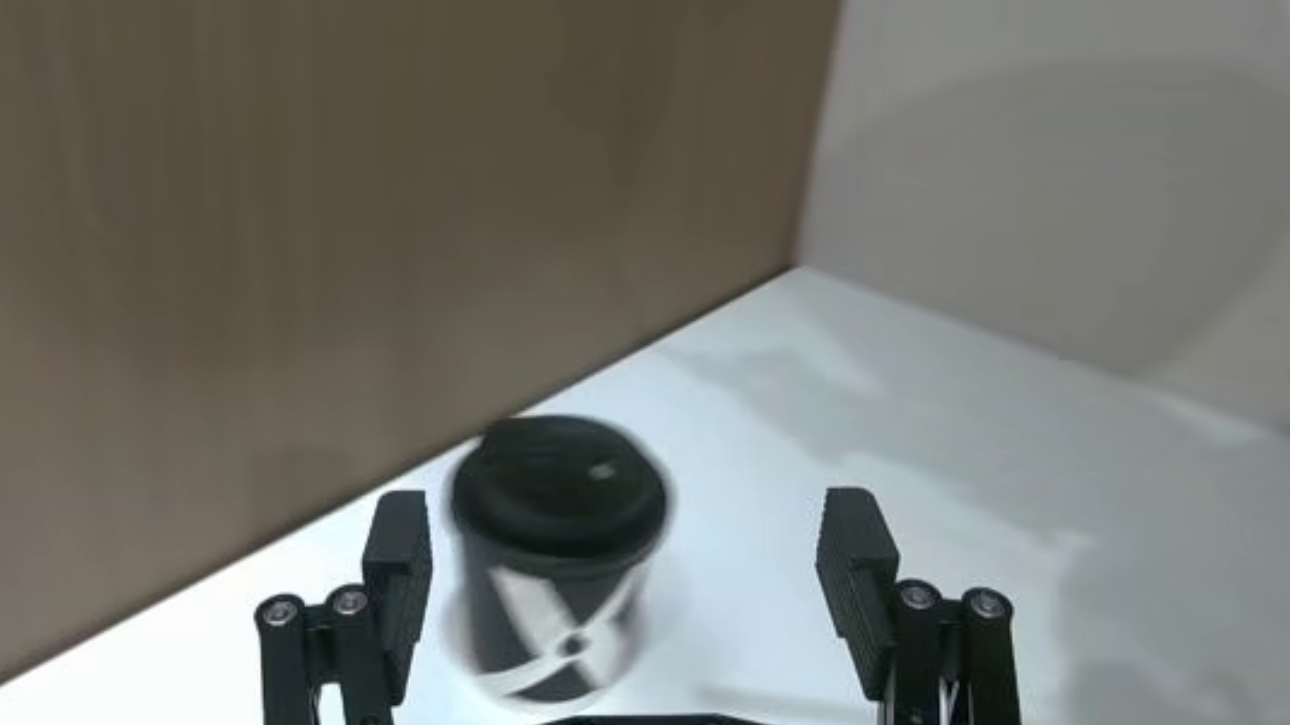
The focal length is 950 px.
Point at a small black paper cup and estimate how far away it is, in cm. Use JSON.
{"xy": [559, 503], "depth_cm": 35.6}
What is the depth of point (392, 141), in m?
0.460
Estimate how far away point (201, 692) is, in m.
0.398
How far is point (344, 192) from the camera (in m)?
0.448
